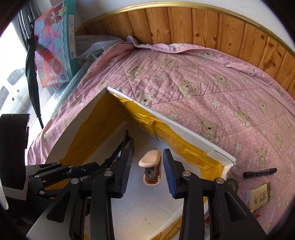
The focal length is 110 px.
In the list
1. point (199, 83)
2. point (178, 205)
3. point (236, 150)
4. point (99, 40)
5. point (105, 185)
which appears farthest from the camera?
point (99, 40)

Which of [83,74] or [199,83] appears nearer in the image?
[199,83]

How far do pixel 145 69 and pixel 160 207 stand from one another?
382mm

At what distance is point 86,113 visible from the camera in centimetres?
18.1

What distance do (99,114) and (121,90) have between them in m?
0.135

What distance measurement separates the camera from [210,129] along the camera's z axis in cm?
22.9

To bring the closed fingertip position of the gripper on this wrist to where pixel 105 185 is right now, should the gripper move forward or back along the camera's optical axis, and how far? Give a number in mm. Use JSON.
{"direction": "back", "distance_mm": 64}

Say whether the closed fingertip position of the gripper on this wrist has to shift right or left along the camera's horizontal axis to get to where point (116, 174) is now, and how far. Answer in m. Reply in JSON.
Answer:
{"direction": "left", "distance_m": 0.024}

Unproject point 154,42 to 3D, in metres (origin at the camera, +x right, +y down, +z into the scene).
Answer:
(0.037, -0.357, 0.413)

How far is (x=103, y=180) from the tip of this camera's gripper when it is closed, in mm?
68

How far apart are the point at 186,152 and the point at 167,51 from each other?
0.382m

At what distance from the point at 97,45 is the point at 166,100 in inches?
14.87

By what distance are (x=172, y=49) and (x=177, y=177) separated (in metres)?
0.439

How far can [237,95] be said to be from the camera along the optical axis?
9.81 inches

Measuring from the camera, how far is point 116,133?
265mm

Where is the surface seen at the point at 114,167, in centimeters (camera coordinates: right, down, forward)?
(-2.7, 3.8, 8.9)

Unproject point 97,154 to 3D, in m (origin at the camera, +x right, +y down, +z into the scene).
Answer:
(-0.114, 0.076, 0.242)

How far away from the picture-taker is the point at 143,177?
0.211 m

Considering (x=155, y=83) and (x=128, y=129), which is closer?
(x=128, y=129)

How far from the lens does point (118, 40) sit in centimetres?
40.9

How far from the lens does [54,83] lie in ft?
1.481

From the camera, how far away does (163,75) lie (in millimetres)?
318

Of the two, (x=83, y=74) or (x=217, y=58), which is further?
(x=83, y=74)

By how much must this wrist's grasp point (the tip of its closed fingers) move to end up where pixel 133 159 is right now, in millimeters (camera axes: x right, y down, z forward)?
(-28, 43, 104)

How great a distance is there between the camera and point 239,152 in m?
0.186

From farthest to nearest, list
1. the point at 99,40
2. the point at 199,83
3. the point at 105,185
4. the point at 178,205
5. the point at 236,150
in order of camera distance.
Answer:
the point at 99,40 > the point at 199,83 > the point at 236,150 > the point at 178,205 > the point at 105,185

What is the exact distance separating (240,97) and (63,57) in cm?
73.0
